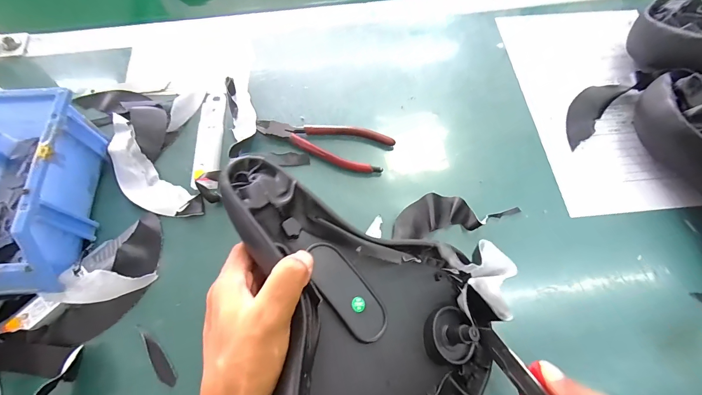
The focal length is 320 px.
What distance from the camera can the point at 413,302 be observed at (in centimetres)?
24.7

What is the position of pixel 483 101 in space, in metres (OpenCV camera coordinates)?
(0.159, -0.116, 0.389)

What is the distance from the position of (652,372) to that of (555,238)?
0.131 metres

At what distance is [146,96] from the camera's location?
38.9 cm

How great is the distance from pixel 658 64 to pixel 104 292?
2.102 ft

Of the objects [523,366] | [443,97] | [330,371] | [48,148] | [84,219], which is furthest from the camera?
[443,97]

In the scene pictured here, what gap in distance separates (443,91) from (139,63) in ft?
1.278

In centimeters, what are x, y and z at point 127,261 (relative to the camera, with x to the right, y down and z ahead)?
(-21.3, 6.1, 30.5)

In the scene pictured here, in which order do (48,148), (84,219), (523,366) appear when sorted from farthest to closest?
(84,219), (48,148), (523,366)

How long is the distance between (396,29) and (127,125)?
356mm

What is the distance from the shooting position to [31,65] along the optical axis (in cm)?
44.2

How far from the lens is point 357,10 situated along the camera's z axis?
0.454m

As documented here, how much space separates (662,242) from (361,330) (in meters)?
0.340

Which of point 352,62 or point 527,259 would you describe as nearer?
point 527,259

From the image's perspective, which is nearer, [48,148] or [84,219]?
[48,148]

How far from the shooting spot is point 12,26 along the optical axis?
0.668 metres

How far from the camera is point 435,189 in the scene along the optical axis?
348mm

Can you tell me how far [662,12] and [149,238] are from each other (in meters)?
0.630

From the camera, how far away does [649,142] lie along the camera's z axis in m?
0.359

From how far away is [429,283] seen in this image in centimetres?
25.6

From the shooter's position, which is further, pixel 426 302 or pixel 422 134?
pixel 422 134

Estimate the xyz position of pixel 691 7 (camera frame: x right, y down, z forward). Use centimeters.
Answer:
(38.8, -21.7, 37.1)

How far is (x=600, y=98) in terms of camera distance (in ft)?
1.298
